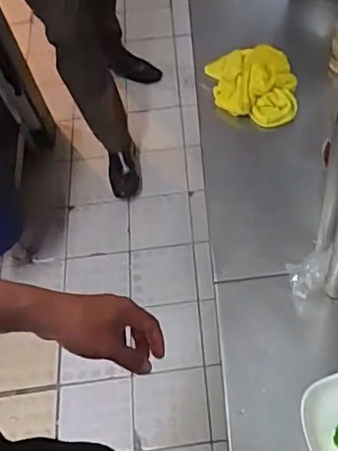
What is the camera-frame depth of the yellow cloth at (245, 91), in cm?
81.2
